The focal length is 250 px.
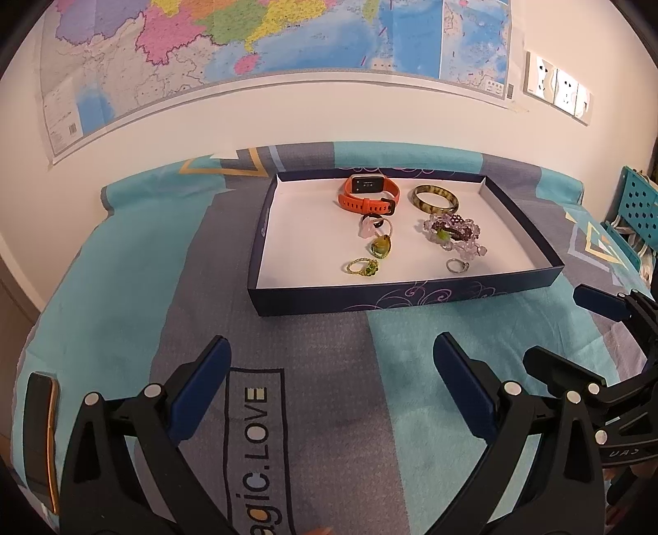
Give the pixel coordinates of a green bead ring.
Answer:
(362,266)

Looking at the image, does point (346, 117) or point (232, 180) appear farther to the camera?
point (232, 180)

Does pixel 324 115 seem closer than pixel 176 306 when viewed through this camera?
No

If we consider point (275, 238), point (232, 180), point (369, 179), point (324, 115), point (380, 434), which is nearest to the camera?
point (380, 434)

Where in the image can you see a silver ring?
(457, 266)

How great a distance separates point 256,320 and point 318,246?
0.304 feet

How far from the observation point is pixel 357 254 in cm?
22.9

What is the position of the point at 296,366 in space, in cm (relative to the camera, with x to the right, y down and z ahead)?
(-2.3, 6.7, 15.6)

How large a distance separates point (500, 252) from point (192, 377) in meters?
0.29

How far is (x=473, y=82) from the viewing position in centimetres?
27.2

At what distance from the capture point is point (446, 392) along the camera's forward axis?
13.8cm

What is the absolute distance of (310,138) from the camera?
0.34m

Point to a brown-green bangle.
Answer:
[435, 198]

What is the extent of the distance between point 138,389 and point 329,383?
144 millimetres

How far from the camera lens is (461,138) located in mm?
340

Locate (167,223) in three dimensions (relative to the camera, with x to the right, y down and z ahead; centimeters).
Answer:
(-21.6, -5.5, 28.0)

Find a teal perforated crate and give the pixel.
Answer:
(640, 194)

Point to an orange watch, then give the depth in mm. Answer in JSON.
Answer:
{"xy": [367, 191], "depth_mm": 304}

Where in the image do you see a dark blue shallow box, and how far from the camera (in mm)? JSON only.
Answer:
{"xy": [411, 294], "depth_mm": 176}

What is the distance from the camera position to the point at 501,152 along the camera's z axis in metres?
0.35

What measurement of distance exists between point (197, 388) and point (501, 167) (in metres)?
0.50

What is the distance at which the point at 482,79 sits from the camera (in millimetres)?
266

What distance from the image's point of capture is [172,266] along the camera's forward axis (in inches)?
8.76
